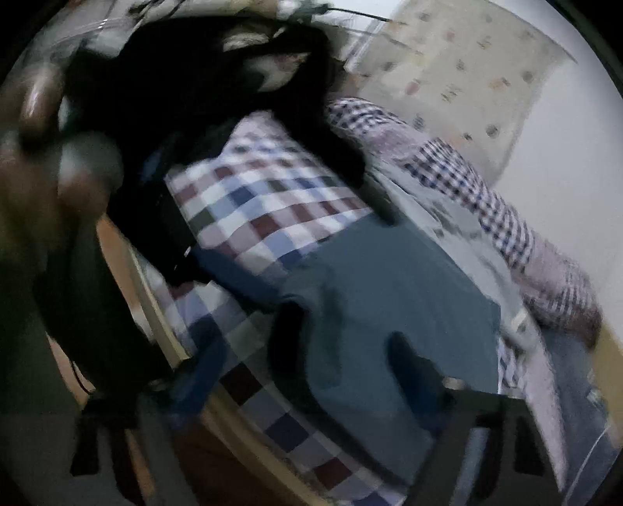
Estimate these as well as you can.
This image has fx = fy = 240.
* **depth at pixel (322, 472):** 5 in
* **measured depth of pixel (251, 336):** 7 in
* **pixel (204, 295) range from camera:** 8 in
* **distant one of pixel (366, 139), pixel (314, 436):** pixel (366, 139)
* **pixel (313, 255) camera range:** 8 in
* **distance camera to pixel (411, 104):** 46 in
